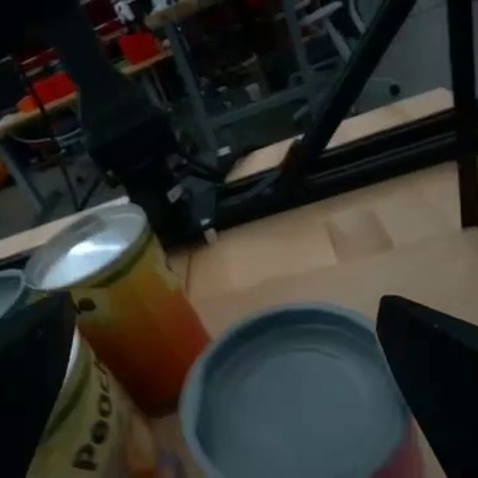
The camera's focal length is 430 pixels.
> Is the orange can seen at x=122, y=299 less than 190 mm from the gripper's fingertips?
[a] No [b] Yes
b
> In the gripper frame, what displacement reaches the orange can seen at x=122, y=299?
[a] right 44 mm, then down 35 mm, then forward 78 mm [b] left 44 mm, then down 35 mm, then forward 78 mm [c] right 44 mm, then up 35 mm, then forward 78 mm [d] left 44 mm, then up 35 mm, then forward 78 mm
b
